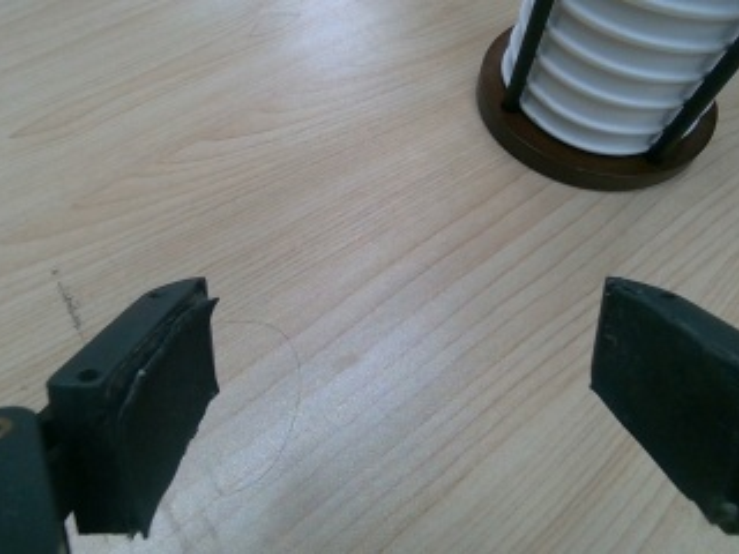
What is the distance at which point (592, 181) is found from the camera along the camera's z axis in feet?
0.700

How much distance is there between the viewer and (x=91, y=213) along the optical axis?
0.198 metres

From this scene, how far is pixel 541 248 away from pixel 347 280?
7.9 cm

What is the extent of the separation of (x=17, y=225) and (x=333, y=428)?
15.1 centimetres

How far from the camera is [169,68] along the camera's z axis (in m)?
0.240

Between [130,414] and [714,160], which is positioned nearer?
[130,414]

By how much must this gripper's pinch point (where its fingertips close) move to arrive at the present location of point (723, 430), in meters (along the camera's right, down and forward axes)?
(0.043, 0.015, -0.042)

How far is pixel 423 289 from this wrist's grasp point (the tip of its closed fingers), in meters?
0.079

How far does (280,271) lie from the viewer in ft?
0.625

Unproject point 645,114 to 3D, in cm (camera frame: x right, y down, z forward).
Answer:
(10.4, -6.2, 19.2)

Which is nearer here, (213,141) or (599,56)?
(599,56)

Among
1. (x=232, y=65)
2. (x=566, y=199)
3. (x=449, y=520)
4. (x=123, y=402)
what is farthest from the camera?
(x=232, y=65)

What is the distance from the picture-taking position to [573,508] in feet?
0.514

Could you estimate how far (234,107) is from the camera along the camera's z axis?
23.0 centimetres

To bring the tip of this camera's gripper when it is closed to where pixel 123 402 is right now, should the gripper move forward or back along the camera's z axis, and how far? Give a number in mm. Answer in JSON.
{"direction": "back", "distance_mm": 48}

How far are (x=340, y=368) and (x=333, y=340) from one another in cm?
1.1

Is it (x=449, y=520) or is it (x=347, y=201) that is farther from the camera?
(x=347, y=201)

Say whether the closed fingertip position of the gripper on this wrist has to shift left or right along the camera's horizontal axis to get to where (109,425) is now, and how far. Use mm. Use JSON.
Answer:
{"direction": "left", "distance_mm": 39}

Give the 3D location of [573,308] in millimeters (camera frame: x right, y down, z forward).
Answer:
(76, 12, 190)

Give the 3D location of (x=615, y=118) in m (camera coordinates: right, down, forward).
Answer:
(0.095, -0.061, 0.196)

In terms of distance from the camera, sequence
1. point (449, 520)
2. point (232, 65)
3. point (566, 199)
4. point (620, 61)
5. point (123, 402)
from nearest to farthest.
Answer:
1. point (123, 402)
2. point (449, 520)
3. point (620, 61)
4. point (566, 199)
5. point (232, 65)

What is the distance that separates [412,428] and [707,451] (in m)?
0.102

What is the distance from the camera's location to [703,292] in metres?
0.196

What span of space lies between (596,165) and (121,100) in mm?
215

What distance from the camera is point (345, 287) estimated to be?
0.189m

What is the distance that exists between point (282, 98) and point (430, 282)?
0.116 metres

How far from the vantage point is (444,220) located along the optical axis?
0.206m
